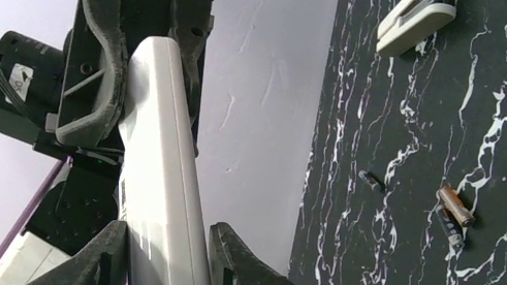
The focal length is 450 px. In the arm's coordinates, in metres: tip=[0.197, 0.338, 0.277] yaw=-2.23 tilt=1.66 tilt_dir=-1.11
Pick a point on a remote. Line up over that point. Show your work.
Remote: pixel (166, 186)
Going straight down, the gripper lands: right of the picture
Gap right in the picture: about 0.018 m, after correcting for the viewing angle (in raw pixels, the point is left of the landing spot)
Gap up in the picture: about -0.004 m
Picture right, in the arm's axes = (cos(yaw), sin(yaw)) = (cos(-2.23), sin(-2.23)) = (-0.612, -0.790)
Picture up, in the arm's axes = (-sin(yaw), cos(yaw)) = (0.790, -0.612)
Move = gap right * picture right + gap up * picture up = 0.018 * (-0.612, -0.790) + (-0.004) * (0.790, -0.612) = (-0.014, -0.012) m
Goal = tip + move = (0.197, 0.338) + (-0.014, -0.012) = (0.183, 0.326) m
Distance to move = sqrt((-0.014)^2 + (-0.012)^2) = 0.018 m
Lined up to begin with (within 0.02 m)? 0.018 < 0.02, so yes
